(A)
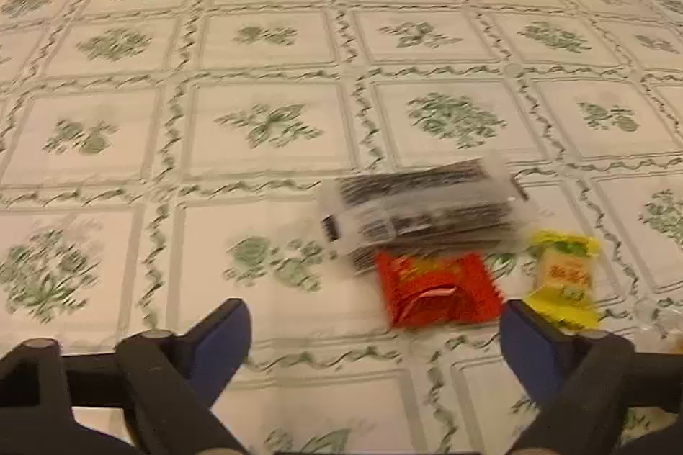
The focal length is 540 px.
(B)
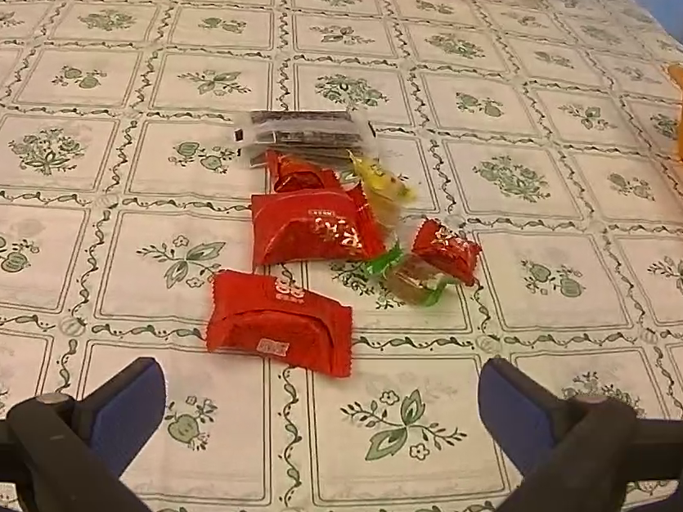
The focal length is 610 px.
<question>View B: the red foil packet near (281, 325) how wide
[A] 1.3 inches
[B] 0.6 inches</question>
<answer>[A] 1.3 inches</answer>
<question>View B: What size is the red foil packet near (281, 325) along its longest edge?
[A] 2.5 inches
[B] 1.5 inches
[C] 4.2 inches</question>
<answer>[A] 2.5 inches</answer>
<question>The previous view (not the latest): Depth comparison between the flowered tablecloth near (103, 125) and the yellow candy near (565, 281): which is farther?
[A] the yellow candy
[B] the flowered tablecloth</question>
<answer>[B] the flowered tablecloth</answer>
